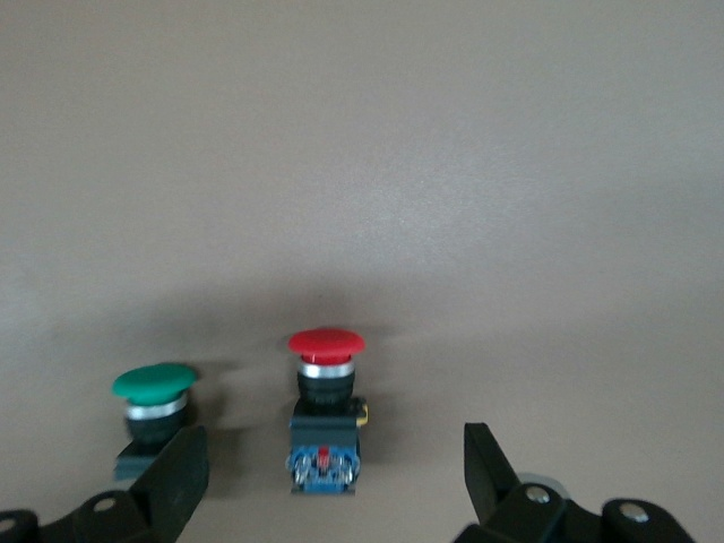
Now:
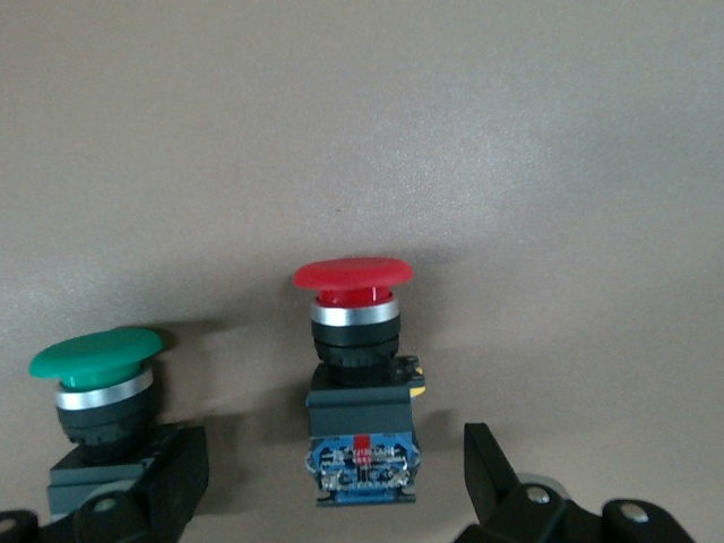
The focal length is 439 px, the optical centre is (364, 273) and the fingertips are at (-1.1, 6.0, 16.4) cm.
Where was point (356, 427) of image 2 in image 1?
[320, 441]
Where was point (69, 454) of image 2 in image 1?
[127, 446]
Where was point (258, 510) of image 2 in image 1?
[249, 496]
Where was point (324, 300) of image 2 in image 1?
[306, 359]
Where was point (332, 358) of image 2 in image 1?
[308, 397]
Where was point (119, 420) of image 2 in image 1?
[164, 428]
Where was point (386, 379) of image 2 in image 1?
[342, 411]
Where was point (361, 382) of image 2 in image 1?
[326, 413]
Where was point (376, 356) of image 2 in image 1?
[337, 397]
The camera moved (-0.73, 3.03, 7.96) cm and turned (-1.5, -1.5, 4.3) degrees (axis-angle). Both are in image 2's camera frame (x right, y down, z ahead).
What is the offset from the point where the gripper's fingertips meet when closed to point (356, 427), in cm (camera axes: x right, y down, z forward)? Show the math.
Match in image 1: (320, 441)
Lens distortion: small
Without the rotation = (320, 441) rotated by (1.5, 1.5, -4.3) degrees = (344, 430)
Parallax in x = 344 - 356 = -12 px
Pixels from centre = 344 - 364 = -20 px
Depth = (focal length * move right - pixels from centre * move ahead) / parallax = (439 * (-0.73) - (-20) * 7.96) / (-12) = (-320.47 - (-159.2)) / (-12) = -161.27 / (-12) = 13.4 cm
Right of the camera = (x - centre x) * depth / focal length = (356 - 364) * 13.4 / 439 = -0.2 cm
Down from the camera = (y - centre y) * depth / focal length = (427 - 273) * 13.4 / 439 = 4.7 cm
From the fingertips = (right, down, depth) - fingertips = (-0.2, 4.7, 13.4) - (-1.1, 6.0, 16.4) = (0.9, -1.3, -3.0) cm
Would closing now pinch that exact spot? maybe
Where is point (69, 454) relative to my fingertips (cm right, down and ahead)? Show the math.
Match in image 1: (127, 446)
Lens distortion: small
Without the rotation = (127, 446) rotated by (1.5, 1.5, -4.3) degrees = (157, 447)
Parallax in x = 157 - 69 = 88 px
Pixels from centre = 157 - 364 = -207 px
Depth = (focal length * move right - pixels from centre * move ahead) / parallax = (439 * (-0.73) - (-207) * 7.96) / 88 = (-320.47 - (-1647.72)) / 88 = 1327.25 / 88 = 15.1 cm
Right of the camera: about -10.3 cm
Down from the camera: about 6.3 cm
From the fingertips = (right, down, depth) - fingertips = (-10.3, 6.3, 15.1) - (-1.1, 6.0, 16.4) = (-9.2, 0.3, -1.3) cm
Would closing now pinch that exact spot? no
